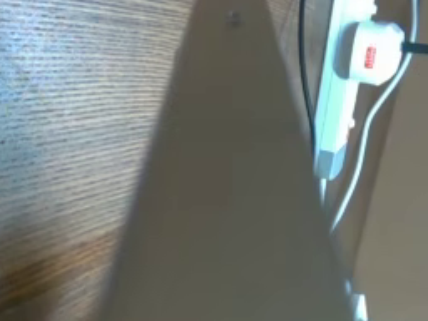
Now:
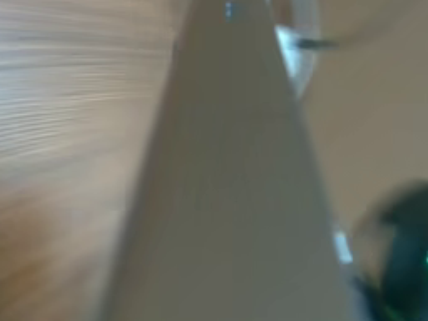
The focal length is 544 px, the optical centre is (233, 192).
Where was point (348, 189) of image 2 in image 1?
out of view
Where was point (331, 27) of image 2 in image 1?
out of view
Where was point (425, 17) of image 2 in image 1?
out of view
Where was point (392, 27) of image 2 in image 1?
out of view
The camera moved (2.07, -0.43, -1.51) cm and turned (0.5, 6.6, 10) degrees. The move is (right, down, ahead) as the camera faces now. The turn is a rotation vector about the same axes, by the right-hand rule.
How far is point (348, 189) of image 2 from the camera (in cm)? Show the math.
In image 1: out of view, so can't triangulate
Estimated depth ≈ 94.6 cm
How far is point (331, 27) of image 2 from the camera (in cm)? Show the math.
In image 1: out of view, so can't triangulate
Estimated depth ≈ 88.6 cm
